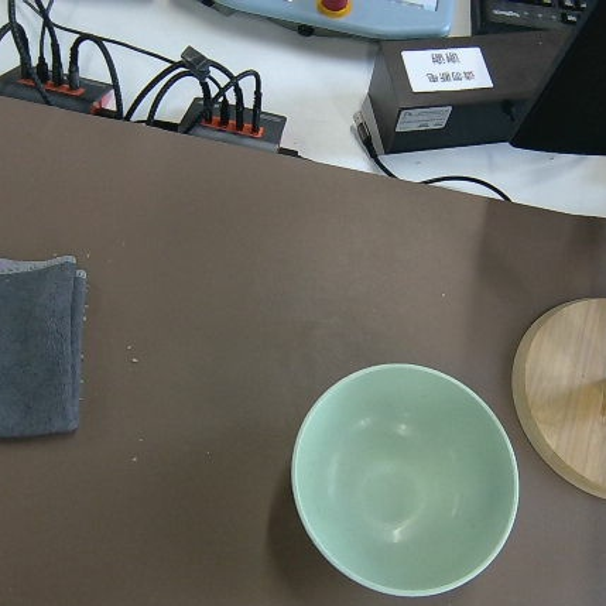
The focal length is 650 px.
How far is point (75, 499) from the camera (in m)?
0.407
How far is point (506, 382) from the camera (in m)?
0.470
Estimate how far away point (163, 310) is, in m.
0.460
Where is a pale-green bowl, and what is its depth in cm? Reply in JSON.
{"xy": [404, 473], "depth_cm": 42.5}
